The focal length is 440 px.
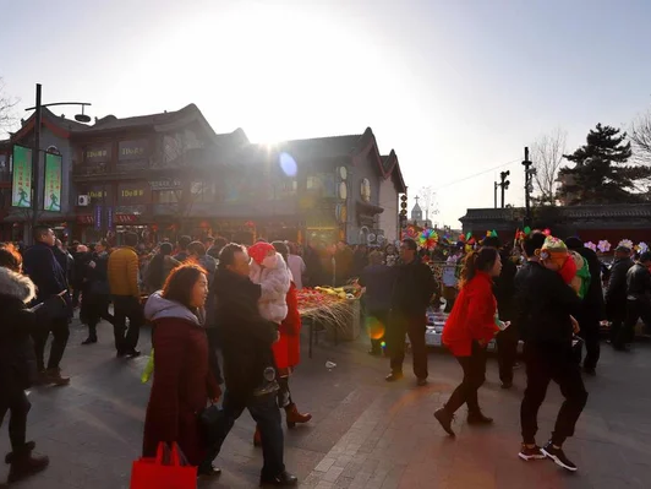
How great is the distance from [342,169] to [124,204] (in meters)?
16.4

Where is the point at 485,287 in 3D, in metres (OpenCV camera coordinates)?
(1.59, 0.43, 4.33)

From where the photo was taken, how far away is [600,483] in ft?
11.3

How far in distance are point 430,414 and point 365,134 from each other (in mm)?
24556

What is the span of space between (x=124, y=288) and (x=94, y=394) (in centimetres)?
210

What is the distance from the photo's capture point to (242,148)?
1234 inches

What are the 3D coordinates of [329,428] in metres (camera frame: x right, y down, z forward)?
(0.05, 1.94, 4.62)

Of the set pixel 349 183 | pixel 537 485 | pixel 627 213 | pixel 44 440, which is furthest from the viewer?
pixel 627 213

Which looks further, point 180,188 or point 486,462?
point 180,188

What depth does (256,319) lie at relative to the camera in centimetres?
333

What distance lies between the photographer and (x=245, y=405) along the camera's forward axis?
10.9 feet

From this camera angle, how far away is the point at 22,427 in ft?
12.2

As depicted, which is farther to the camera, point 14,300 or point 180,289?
point 14,300

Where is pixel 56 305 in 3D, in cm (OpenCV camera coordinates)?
(-346, 79, 567)

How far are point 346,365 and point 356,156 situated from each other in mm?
21464

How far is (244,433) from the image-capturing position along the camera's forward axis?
4501mm

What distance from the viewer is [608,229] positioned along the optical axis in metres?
31.4

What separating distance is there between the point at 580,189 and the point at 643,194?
4.47 meters

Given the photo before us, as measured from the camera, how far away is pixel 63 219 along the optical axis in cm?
3172

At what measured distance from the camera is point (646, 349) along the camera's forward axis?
795cm

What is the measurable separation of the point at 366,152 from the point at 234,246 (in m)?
25.6

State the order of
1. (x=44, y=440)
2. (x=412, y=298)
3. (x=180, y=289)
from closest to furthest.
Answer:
(x=180, y=289)
(x=44, y=440)
(x=412, y=298)

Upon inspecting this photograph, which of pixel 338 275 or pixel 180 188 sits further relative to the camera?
pixel 180 188
